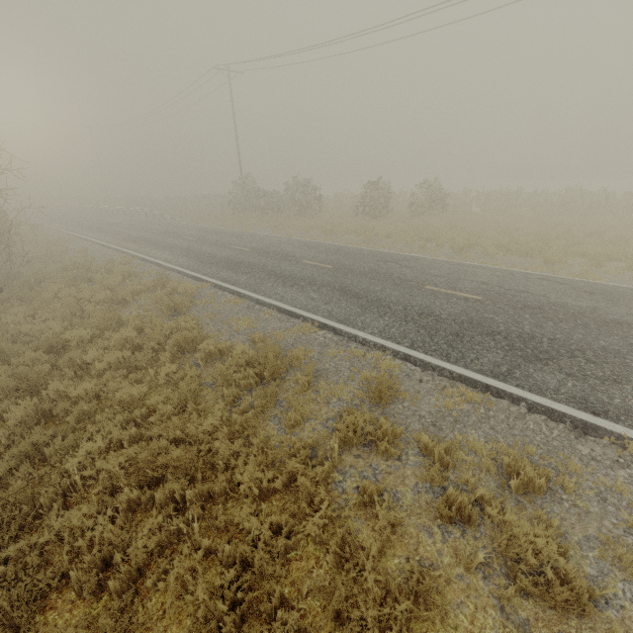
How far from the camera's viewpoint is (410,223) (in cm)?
2022

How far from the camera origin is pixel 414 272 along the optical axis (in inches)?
466

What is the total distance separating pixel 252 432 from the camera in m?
5.74

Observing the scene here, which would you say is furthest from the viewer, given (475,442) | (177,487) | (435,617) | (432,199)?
(432,199)

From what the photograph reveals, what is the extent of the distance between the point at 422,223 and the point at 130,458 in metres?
19.0

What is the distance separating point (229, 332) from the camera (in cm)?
911

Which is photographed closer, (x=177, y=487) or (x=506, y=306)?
(x=177, y=487)

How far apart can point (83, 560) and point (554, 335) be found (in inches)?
365

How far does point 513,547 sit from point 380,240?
16.0 meters

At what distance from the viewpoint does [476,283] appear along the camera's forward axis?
1045 cm

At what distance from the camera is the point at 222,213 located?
3272 cm

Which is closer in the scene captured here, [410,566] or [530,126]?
[410,566]

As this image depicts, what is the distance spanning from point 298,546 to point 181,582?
144cm

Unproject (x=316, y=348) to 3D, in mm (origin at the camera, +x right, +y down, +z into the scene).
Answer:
(13, 813, 8008)

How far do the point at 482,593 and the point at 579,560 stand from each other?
1221 mm

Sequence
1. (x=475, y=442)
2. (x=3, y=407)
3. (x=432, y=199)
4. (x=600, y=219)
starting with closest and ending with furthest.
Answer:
(x=475, y=442) → (x=3, y=407) → (x=600, y=219) → (x=432, y=199)

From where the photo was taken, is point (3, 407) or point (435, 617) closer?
point (435, 617)

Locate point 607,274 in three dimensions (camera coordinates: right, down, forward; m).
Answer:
(10.20, -1.47, 11.09)

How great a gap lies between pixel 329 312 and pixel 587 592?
7289 millimetres

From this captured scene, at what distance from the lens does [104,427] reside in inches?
224

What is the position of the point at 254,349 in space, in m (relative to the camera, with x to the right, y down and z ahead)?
(-1.58, 0.85, 8.08)

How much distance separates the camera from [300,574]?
3.81 metres

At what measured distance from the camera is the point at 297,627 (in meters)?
3.25
